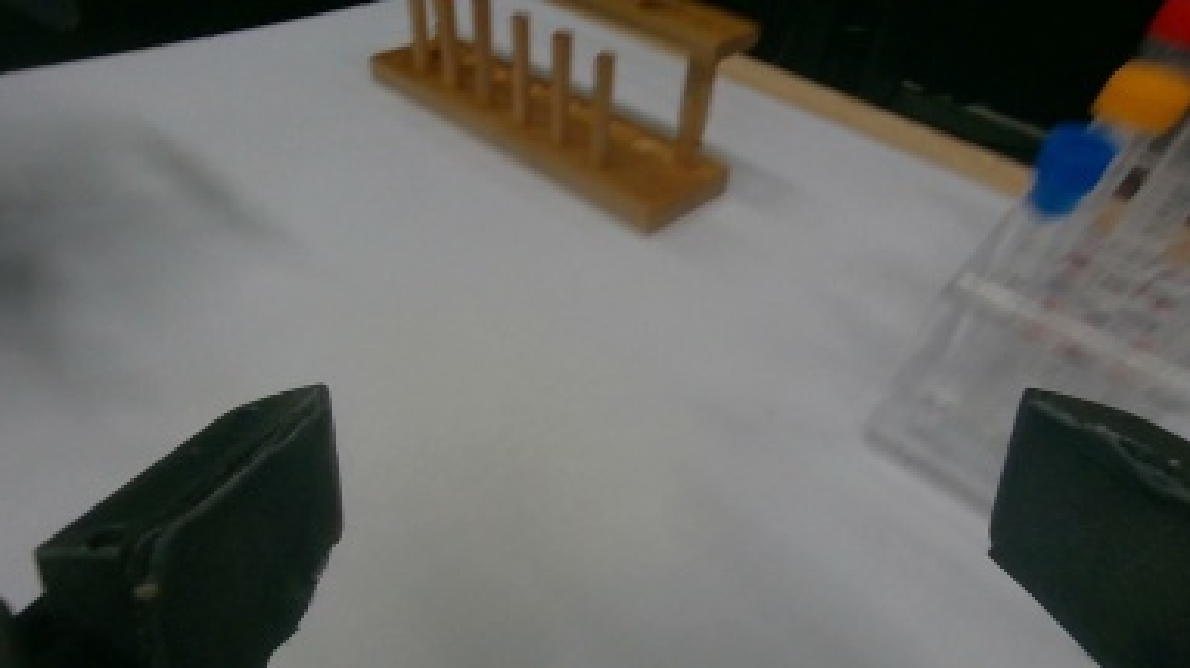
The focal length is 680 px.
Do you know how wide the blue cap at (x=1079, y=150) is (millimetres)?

14 millimetres

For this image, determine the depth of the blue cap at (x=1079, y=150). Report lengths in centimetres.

16.9 centimetres

